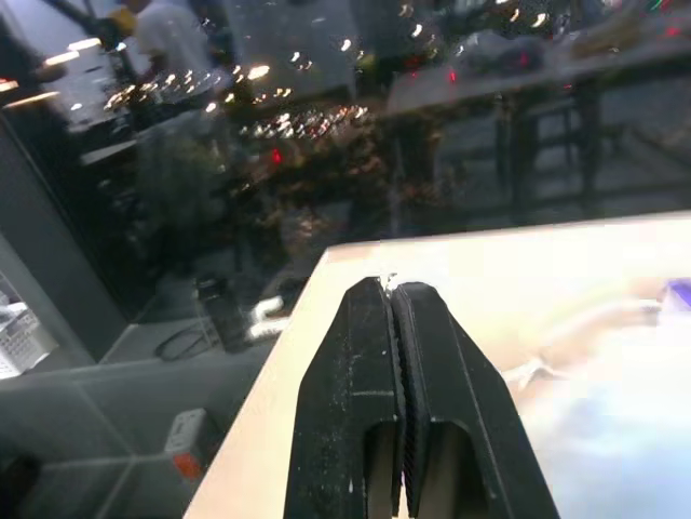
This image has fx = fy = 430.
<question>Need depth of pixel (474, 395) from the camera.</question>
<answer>approx. 6.3 centimetres</answer>
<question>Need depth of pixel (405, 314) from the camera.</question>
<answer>approx. 7.7 centimetres</answer>
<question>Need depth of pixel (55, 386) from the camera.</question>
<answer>approx. 96.9 centimetres</answer>
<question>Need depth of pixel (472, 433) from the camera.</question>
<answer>approx. 5.8 centimetres</answer>
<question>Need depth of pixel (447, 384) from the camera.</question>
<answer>approx. 6.4 centimetres</answer>
